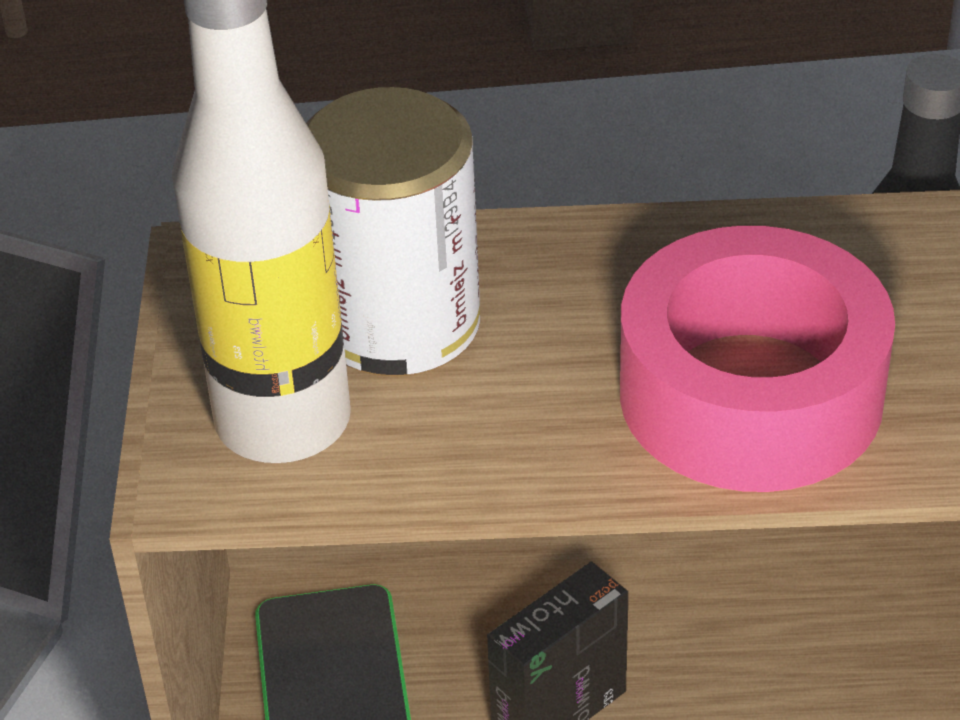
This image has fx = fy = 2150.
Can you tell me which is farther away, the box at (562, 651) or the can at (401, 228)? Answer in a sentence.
Between the box at (562, 651) and the can at (401, 228), the one lying at greater depth is the box.
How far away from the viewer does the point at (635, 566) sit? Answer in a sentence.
The depth at the point at (635, 566) is 120.4 centimeters.
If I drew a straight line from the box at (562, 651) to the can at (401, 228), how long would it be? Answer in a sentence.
The box at (562, 651) and the can at (401, 228) sit about 27.9 centimeters from each other.
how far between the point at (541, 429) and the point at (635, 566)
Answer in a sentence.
The distance separating the point at (541, 429) and the point at (635, 566) is roughly 29.6 centimeters.
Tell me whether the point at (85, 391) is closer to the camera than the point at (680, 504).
no
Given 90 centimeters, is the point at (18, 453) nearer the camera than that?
no
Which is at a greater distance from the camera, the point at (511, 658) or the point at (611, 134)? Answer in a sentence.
Seen from the camera, of the point at (511, 658) and the point at (611, 134) the further one is the point at (611, 134).
